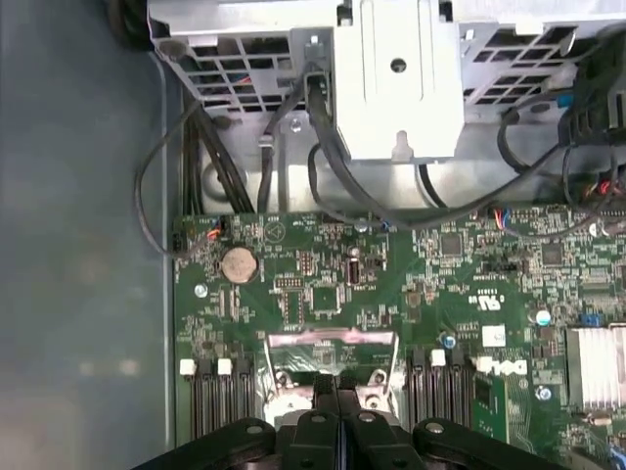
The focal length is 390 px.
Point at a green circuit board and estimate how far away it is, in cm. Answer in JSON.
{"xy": [381, 296], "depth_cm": 22.4}
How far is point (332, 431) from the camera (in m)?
0.101
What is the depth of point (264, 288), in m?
0.226
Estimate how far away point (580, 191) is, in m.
0.221
